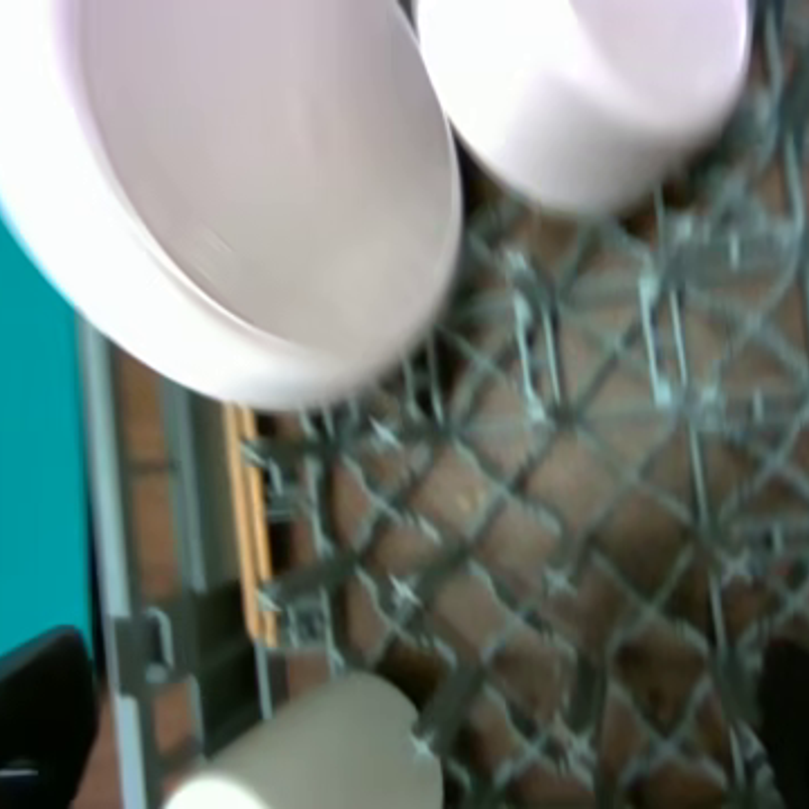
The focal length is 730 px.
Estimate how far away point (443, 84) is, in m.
0.234
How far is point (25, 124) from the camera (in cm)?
17.3
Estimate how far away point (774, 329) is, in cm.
29.5
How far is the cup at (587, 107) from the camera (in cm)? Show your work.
Physical size ≈ 9.2 cm
Edges: (446, 107), (731, 107)
Size in the image = 731 - 446 = 285 px
Depth = focal length * physical size / size in the image = 730 * 9.2 / 285 = 23.6 cm
